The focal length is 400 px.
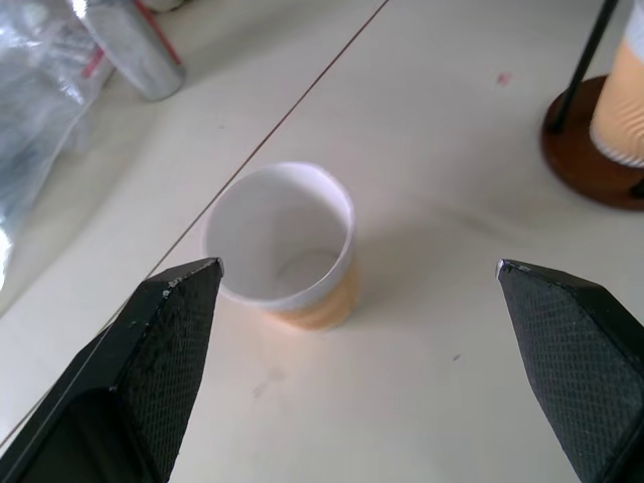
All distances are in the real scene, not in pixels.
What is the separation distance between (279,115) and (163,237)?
13.2 cm

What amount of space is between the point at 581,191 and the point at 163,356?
0.254 meters

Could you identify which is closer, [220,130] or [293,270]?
[293,270]

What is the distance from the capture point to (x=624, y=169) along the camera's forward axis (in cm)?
23.1

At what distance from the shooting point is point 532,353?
0.087 m

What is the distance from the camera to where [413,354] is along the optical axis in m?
0.219

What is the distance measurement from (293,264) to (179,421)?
0.604ft

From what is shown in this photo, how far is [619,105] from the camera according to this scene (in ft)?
0.703

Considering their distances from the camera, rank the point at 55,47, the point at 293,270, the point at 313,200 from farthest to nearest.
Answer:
the point at 55,47, the point at 293,270, the point at 313,200

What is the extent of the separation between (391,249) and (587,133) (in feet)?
0.468

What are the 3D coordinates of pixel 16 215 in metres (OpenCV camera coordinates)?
(-0.238, -0.021, 0.307)

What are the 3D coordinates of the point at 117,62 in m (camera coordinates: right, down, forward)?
(-0.170, -0.150, 0.327)

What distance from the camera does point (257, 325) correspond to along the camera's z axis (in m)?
0.246

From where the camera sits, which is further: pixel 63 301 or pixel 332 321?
pixel 63 301

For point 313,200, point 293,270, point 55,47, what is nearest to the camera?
point 313,200

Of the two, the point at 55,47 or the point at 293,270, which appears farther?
the point at 55,47

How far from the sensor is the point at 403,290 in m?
0.235

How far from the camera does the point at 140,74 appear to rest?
1.099ft

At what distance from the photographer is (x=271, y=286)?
0.250 meters

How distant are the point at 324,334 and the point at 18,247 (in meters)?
0.266

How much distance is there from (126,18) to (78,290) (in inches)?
8.11

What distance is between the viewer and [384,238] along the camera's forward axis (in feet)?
0.826

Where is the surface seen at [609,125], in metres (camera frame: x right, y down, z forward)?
(0.167, -0.068, 0.228)
